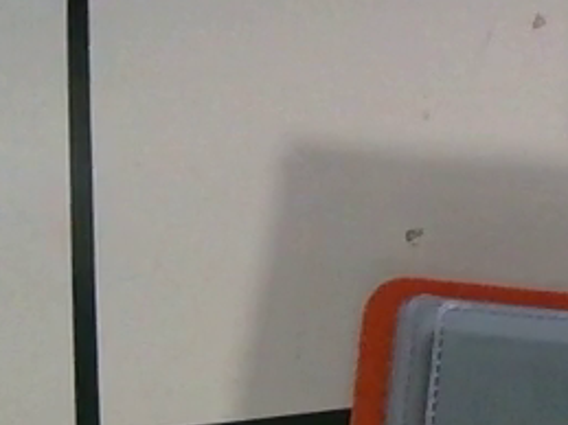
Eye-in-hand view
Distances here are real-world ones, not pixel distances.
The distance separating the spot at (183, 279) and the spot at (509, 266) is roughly 59 mm.
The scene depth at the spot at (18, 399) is 154 mm.
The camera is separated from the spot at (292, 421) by 151 mm.
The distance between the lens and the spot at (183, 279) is 157 mm.
